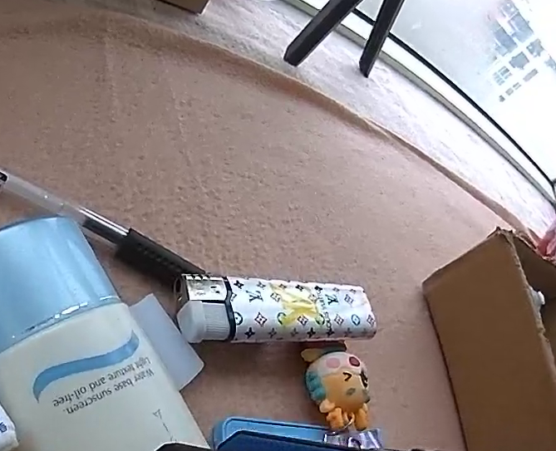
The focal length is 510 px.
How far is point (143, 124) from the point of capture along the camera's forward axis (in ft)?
0.71

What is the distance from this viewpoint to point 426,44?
631 mm

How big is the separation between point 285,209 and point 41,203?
0.12 m

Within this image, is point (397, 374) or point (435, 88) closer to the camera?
point (397, 374)

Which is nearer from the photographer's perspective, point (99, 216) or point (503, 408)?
point (99, 216)

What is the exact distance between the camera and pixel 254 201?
0.23m

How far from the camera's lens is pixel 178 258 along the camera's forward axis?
169mm

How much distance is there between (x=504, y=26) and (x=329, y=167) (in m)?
0.50

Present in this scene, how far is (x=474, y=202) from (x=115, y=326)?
0.45 metres

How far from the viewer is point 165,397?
0.379 feet

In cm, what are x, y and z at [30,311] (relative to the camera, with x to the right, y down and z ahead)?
(-5.6, 1.8, 10.5)

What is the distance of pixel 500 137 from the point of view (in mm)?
810

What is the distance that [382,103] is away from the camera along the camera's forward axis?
0.48 meters

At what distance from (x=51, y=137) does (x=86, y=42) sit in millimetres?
78

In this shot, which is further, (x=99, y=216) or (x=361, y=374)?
(x=361, y=374)

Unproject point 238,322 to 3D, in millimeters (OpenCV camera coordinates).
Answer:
(-12, 30, 157)

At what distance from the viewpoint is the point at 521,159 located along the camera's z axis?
2.848 feet
